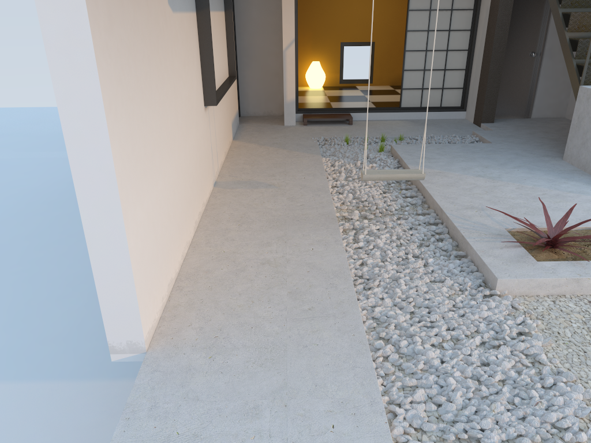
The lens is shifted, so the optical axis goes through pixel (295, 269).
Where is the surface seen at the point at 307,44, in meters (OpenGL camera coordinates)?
(0.24, 4.30, -9.72)

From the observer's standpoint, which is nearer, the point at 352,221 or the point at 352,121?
the point at 352,221

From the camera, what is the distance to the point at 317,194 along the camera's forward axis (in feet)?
15.0

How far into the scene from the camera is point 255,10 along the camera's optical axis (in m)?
7.35

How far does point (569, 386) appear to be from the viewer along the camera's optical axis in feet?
7.41

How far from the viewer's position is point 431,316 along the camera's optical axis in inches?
108

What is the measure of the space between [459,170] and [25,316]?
410cm

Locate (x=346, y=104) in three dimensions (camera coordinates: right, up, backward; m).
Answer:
(0.81, 2.62, -8.09)

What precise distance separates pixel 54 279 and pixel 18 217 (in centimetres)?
193

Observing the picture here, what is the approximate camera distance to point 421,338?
8.48 feet

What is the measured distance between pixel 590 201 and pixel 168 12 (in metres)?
3.48

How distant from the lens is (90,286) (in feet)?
14.8

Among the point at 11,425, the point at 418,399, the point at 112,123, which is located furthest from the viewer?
the point at 11,425

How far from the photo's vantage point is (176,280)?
123 inches

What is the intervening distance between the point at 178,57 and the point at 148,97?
89cm

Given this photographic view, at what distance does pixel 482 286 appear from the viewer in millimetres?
3109

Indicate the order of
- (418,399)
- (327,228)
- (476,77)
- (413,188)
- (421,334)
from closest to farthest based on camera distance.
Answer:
1. (418,399)
2. (421,334)
3. (327,228)
4. (413,188)
5. (476,77)

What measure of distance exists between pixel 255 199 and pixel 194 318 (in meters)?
1.93

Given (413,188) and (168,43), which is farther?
(413,188)

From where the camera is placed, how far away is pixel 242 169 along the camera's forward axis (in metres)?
5.29

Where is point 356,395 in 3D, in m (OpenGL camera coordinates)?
(0.26, -0.54, -2.17)

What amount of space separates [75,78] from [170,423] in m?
1.37

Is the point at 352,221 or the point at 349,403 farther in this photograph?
the point at 352,221
